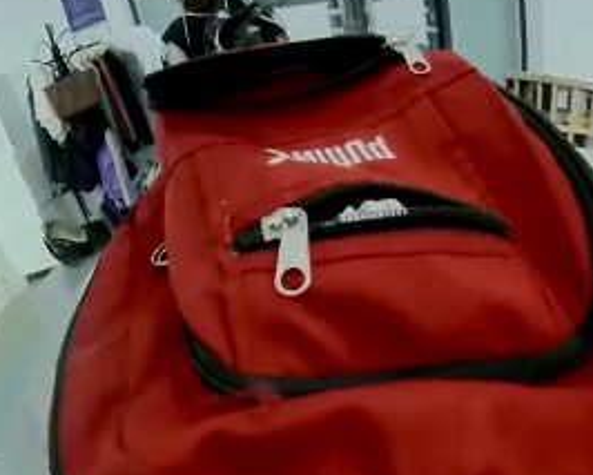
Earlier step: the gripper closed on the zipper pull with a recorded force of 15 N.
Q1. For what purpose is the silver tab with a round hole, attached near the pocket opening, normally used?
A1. It is normally gripped and pulled to open or close the zipper.

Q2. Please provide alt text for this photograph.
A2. A close-up view of a red bag with black zippers in a room, with garments hanging in the background.

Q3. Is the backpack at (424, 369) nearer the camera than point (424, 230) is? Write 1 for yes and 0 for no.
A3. 1

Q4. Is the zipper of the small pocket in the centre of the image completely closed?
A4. No, it is partly open.

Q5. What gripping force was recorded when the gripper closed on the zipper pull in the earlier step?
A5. The recorded gripping force was 15 N.

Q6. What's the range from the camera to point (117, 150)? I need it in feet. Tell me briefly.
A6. About 7.2 feet.

